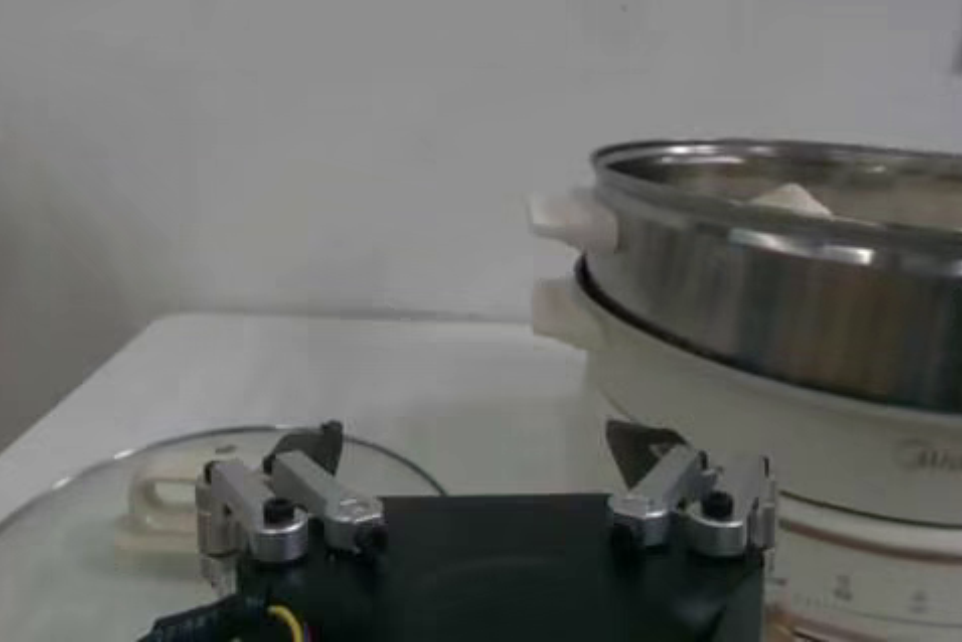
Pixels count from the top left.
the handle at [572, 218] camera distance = 35.9 centimeters
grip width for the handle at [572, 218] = 4.6 centimeters
